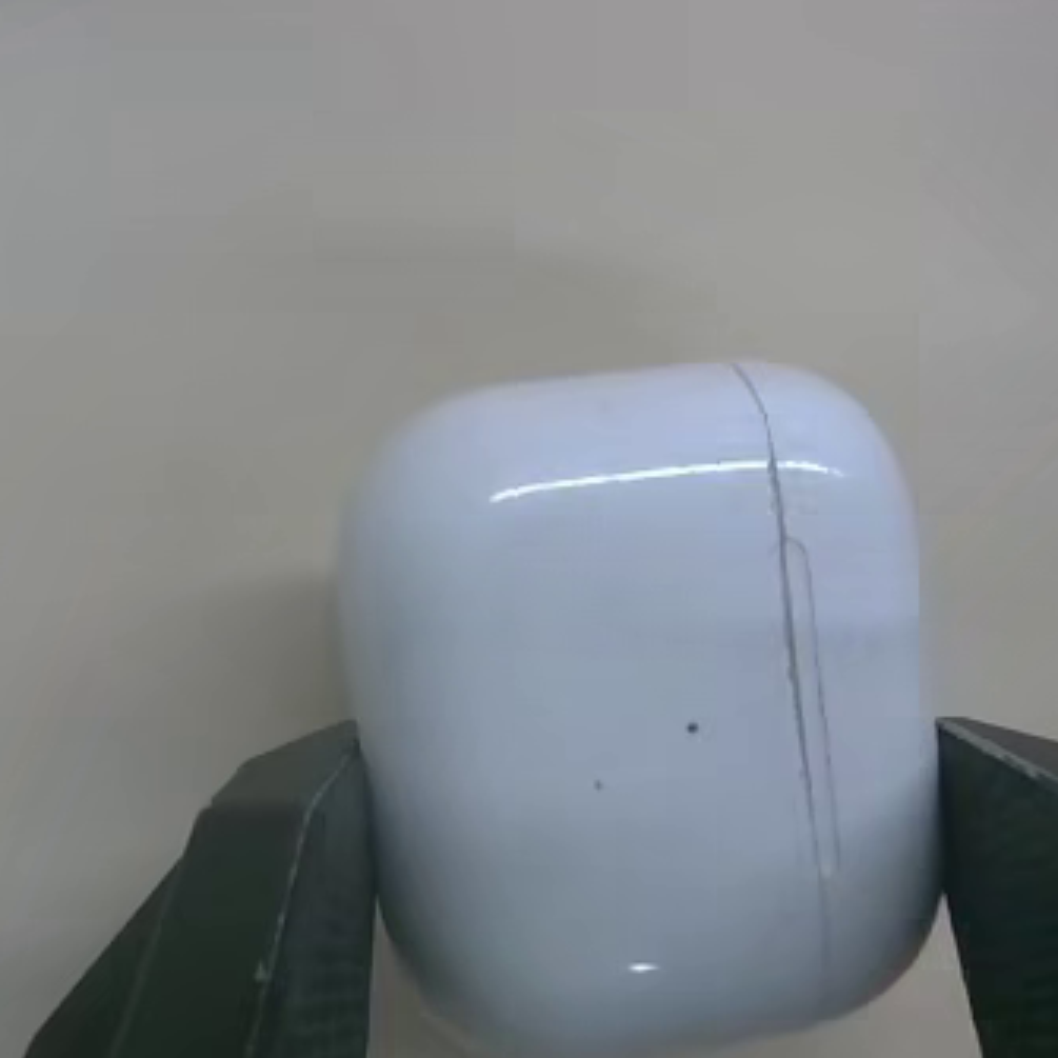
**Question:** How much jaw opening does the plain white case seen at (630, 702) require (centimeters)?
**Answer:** 4.1

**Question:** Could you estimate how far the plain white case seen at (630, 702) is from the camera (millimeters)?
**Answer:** 89

